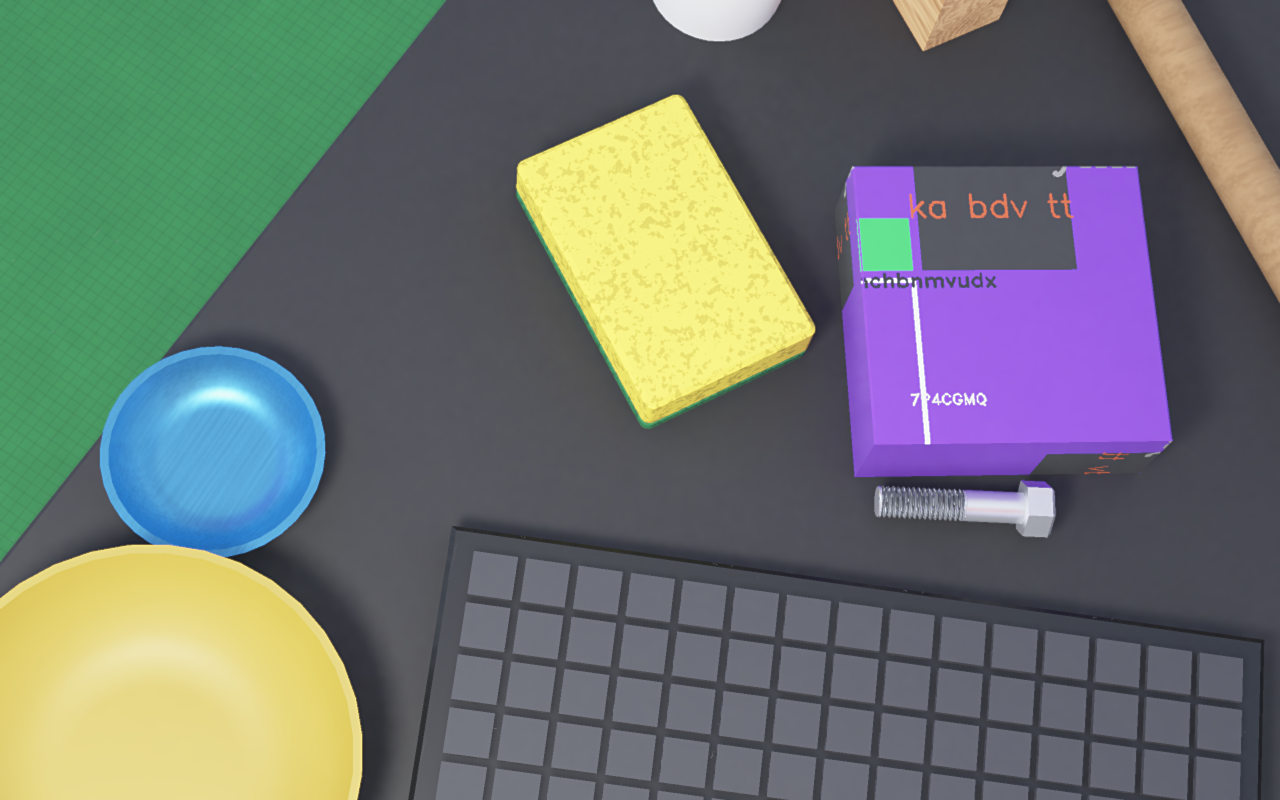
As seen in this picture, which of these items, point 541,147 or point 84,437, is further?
point 84,437

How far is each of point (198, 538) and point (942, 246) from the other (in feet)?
0.961

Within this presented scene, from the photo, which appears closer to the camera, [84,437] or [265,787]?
[265,787]

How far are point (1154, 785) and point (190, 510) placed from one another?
1.181 ft

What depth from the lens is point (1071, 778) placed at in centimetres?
73.3

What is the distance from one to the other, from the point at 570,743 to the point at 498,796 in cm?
3.1

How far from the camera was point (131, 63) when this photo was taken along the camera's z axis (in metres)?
1.676

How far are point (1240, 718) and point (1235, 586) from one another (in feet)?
0.186

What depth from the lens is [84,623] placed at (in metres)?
0.727

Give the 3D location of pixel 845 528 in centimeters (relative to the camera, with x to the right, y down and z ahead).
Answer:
(7.7, 4.8, 77.5)

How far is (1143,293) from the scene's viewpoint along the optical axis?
77.1 cm

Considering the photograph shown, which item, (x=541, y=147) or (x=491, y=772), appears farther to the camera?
(x=541, y=147)

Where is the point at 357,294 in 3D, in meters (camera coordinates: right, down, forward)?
(-0.108, -0.040, 0.790)

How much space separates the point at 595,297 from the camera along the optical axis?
0.769m

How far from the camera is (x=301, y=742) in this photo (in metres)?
0.722

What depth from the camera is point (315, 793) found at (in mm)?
712

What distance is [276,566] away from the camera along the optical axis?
0.753 meters

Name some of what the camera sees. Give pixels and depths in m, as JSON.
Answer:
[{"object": "bowl", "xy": [212, 451], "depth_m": 0.761}, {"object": "bolt", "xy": [974, 505], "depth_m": 0.766}]
